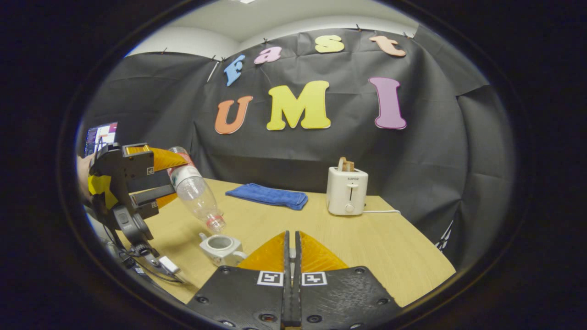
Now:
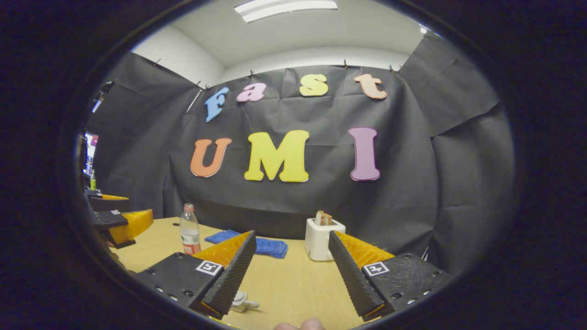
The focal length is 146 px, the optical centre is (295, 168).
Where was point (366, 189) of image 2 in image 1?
[392, 140]
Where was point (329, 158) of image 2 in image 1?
[352, 106]
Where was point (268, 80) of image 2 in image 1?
[283, 44]
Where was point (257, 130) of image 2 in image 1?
[277, 84]
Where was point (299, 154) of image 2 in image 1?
[320, 102]
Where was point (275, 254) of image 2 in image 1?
[292, 204]
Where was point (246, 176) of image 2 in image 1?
[269, 126]
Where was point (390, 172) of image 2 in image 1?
[417, 125]
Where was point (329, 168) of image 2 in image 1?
[351, 115]
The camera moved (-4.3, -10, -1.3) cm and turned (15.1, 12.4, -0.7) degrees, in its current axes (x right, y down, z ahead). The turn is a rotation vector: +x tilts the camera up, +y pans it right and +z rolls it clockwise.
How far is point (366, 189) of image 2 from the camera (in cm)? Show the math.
Same point in image 1: (392, 140)
Lens distortion: too large to triangulate
Depth ≈ 64.5 cm
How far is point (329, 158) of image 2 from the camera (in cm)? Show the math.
Same point in image 1: (352, 106)
Lens distortion: too large to triangulate
Depth ≈ 70.7 cm
